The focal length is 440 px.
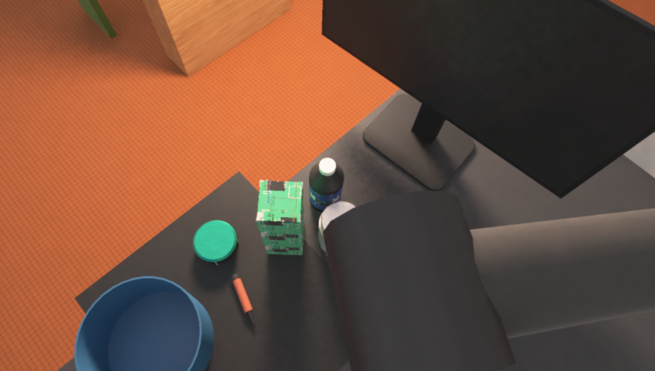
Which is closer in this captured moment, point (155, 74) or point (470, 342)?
point (470, 342)

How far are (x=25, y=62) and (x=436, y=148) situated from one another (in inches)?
80.64

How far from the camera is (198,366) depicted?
73.6 centimetres

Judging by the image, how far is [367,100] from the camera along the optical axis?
2041 millimetres

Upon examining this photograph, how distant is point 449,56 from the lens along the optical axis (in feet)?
2.438

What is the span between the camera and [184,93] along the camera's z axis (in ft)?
6.627

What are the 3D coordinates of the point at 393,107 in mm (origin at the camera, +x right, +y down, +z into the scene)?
(156, -183, 1027)

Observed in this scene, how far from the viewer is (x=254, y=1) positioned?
79.47 inches

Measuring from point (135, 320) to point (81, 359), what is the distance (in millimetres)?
126

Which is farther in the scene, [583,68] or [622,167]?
[622,167]

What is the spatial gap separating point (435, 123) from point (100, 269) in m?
1.415

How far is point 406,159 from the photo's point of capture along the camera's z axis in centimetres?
97.2

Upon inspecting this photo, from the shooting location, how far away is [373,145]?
98.4cm

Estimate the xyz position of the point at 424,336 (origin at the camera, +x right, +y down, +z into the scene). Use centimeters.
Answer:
(5.7, 8.8, 25.4)

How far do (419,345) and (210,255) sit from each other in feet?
2.146

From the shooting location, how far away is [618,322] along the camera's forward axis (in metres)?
0.854

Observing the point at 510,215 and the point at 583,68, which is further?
the point at 510,215
